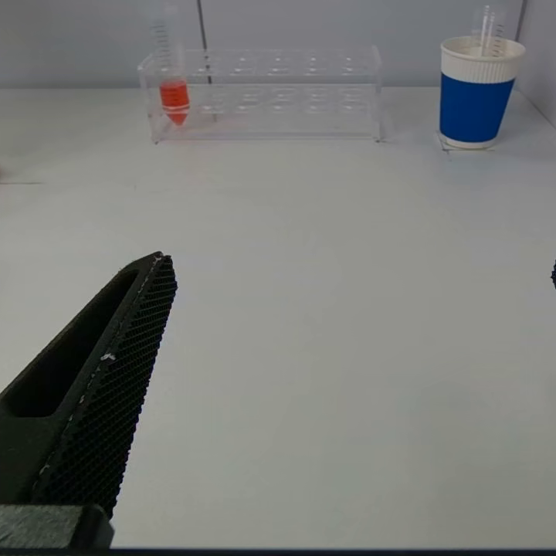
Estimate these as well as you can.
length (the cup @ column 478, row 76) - 0.088 meters
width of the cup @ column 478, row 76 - 0.063 meters
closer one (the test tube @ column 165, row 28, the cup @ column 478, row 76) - The cup
